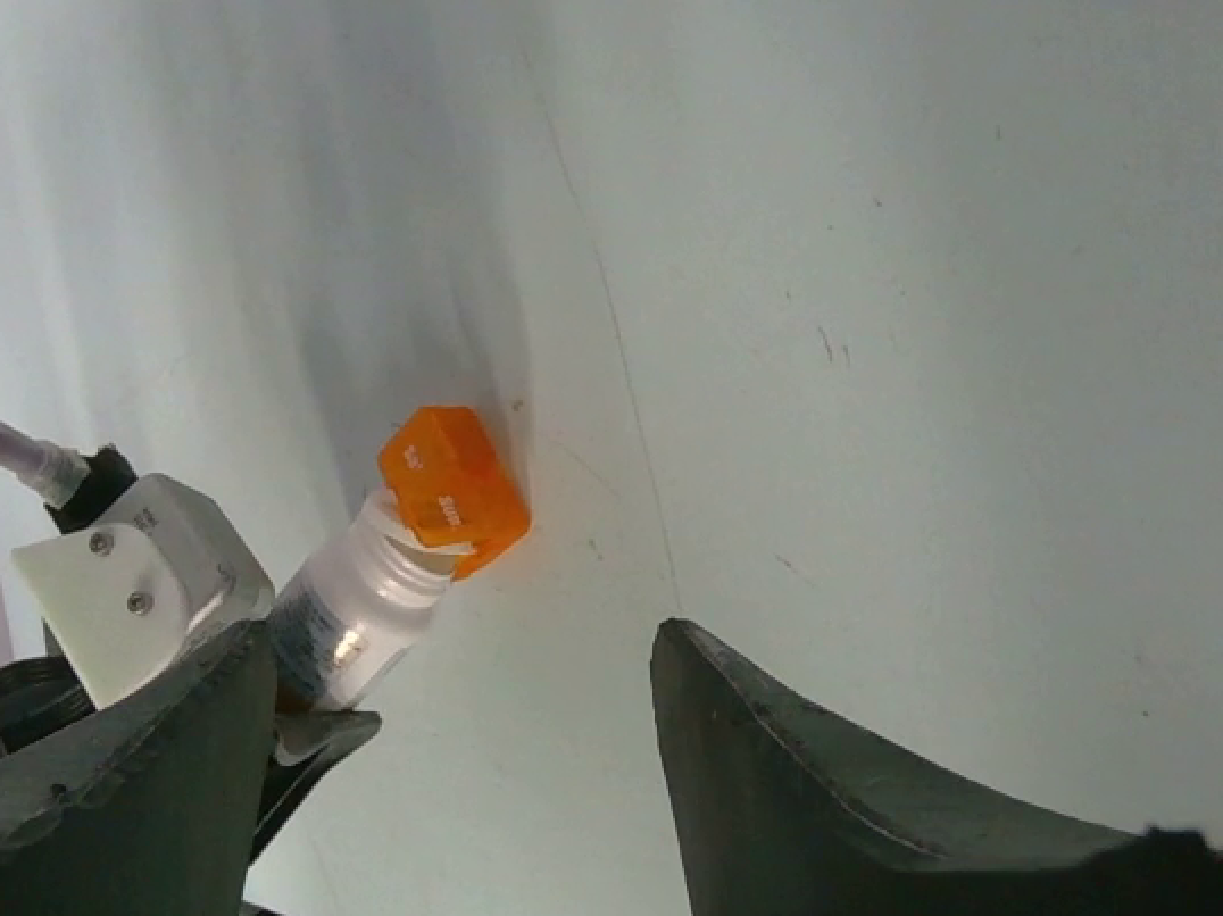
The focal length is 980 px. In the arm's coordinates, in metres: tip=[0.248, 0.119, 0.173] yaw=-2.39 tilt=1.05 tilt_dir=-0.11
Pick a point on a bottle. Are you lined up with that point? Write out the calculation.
Bottle: pixel (442, 519)
Where the gripper would land if it went straight down: (917, 523)
Gap right in the picture ≈ -0.151 m
Gap up in the picture ≈ -0.014 m
Picture right, in the arm's axes = (cos(yaw), sin(yaw)) = (cos(-2.39), sin(-2.39)) = (-0.731, -0.683)
Picture up, in the arm's axes = (-sin(yaw), cos(yaw)) = (0.683, -0.731)
Move = gap right · picture right + gap up · picture up = -0.151 · (-0.731, -0.683) + (-0.014) · (0.683, -0.731) = (0.101, 0.113) m
Goal = tip + move = (0.248, 0.119) + (0.101, 0.113) = (0.349, 0.232) m
Length of the move = √(0.101² + 0.113²) = 0.152 m
Lined up (within 0.02 m)? 0.152 ≥ 0.02, so no
